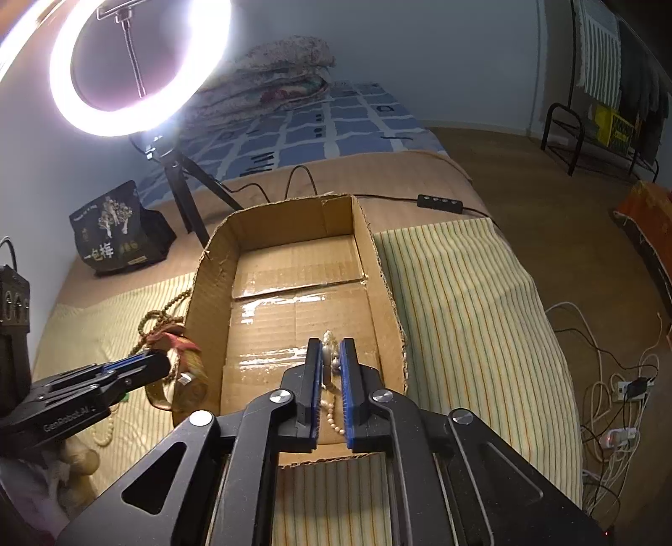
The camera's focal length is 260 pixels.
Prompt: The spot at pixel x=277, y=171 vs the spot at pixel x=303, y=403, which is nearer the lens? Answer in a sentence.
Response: The spot at pixel x=303, y=403 is in front.

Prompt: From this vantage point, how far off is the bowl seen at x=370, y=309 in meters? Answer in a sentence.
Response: There isn't a bowl in this view.

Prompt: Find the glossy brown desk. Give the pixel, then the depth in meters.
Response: I'd need a view that shows the glossy brown desk, and this one doesn't.

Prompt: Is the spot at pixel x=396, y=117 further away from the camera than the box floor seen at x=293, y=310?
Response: Yes

